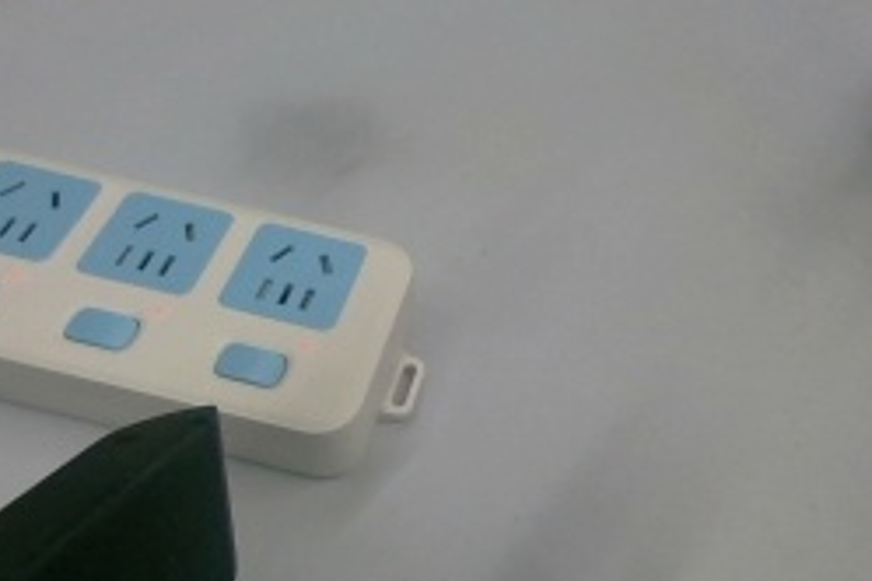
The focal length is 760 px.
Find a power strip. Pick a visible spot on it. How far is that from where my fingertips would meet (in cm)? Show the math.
Where the fingertips would meet: at (593, 432), depth ~ 11.4 cm
Power strip: at (40, 285), depth ~ 20.9 cm
Forward = object depth - fingertip depth = 20.9 - 11.4 = 9.5 cm
Right of the fingertips ~ -14.5 cm
Down from the fingertips ~ -3.4 cm
Straight-line distance = sqrt(forward**2 + right**2 + down**2) = sqrt(9.5**2 + (-14.5)**2 + (-3.4)**2) = 17.7 cm
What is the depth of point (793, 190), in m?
0.318
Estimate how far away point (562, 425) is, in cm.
24.1
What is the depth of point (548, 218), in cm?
29.0
